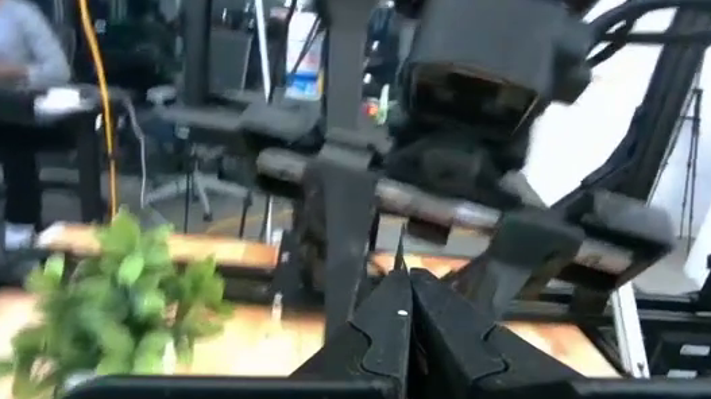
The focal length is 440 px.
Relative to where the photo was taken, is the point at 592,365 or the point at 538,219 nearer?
the point at 538,219

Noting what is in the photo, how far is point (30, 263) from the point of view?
1.717 ft

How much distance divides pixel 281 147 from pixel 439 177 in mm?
73

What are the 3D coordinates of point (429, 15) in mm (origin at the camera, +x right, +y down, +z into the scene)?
(27, -66, 157)

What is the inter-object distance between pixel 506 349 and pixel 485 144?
13.4 centimetres

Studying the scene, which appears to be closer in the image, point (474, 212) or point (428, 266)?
point (474, 212)

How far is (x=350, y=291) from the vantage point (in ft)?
0.55

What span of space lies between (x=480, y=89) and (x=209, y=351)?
1.303 ft

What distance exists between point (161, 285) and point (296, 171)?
165 mm

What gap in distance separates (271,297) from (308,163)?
373 millimetres

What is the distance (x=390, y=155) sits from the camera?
0.640ft

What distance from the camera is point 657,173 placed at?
50.9 cm

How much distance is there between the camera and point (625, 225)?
0.17 metres

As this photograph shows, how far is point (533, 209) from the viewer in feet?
0.59

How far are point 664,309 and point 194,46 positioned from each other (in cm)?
89.0

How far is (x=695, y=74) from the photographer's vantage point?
475 mm

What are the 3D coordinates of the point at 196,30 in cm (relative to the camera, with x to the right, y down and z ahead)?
(-28.2, -30.0, 79.0)

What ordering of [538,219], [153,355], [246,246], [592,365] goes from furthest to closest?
[246,246], [592,365], [153,355], [538,219]

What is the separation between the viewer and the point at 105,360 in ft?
0.95

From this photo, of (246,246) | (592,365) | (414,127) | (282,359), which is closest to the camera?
(414,127)

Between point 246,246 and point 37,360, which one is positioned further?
point 246,246

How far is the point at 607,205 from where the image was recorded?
0.17 metres

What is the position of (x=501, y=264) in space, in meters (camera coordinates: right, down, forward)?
(0.057, 0.026, 0.169)
